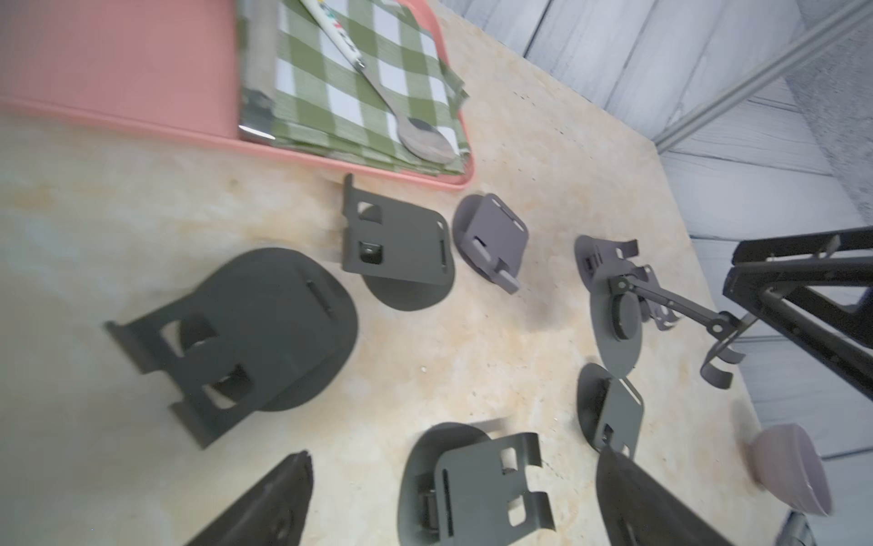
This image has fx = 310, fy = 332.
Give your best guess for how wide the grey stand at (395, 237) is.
~0.081 m
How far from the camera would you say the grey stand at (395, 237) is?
~0.209 m
